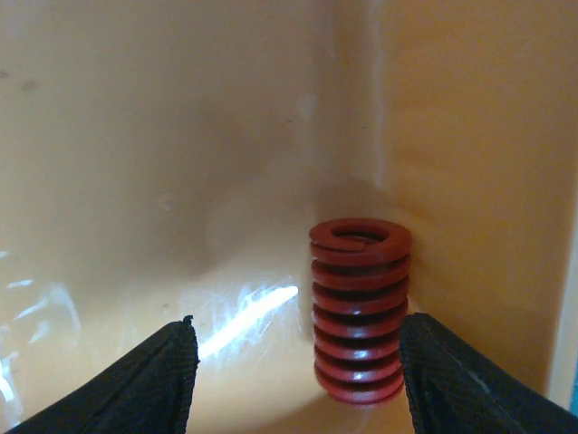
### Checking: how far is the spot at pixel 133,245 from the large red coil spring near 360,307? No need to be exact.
7 cm

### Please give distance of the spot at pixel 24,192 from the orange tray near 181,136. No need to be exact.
5 cm

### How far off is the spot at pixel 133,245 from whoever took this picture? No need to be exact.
11 cm

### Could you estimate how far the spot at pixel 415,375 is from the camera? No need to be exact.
9 cm

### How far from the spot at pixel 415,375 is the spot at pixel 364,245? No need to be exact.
4 cm

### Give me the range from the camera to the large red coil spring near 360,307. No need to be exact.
10 cm

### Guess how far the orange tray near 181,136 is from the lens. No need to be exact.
11 cm

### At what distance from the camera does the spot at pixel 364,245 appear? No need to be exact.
10 cm

